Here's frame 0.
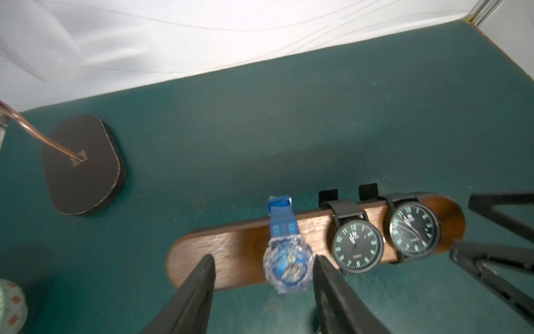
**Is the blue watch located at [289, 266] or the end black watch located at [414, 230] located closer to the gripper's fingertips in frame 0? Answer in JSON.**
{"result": "blue watch"}

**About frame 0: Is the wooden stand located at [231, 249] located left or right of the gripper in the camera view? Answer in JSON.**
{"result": "left"}

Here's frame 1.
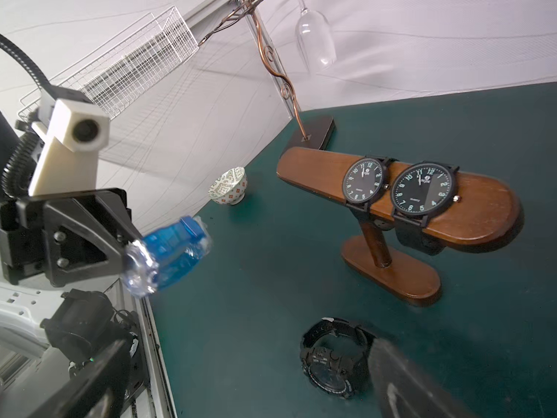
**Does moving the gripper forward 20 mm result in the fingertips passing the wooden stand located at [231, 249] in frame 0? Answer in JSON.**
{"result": false}

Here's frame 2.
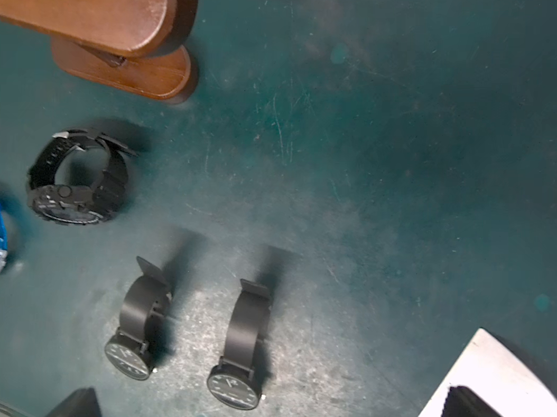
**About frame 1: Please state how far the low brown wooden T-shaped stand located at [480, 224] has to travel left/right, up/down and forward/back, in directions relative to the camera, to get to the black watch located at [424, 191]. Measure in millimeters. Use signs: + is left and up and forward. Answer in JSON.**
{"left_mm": 17, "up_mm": 21, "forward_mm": 25}

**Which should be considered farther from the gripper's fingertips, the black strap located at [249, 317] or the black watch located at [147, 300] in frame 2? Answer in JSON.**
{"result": "black watch"}

